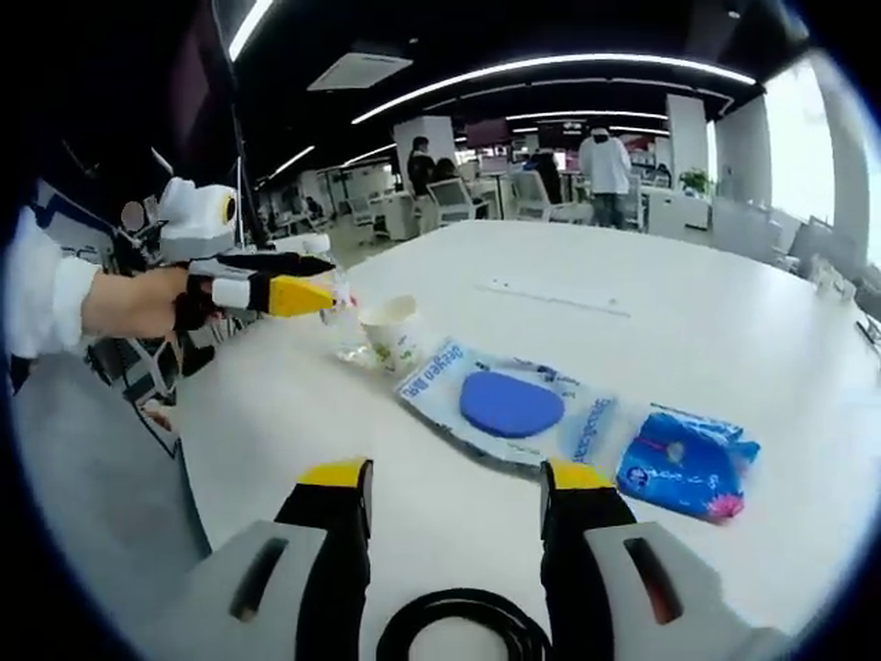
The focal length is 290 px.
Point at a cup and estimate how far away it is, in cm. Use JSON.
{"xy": [393, 324], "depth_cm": 30.8}
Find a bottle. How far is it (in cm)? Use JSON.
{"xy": [355, 338], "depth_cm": 45.0}
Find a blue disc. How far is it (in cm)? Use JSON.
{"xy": [505, 406], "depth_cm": 26.8}
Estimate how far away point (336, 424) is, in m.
0.292
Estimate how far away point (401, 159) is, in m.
5.399
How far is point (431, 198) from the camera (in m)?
3.089
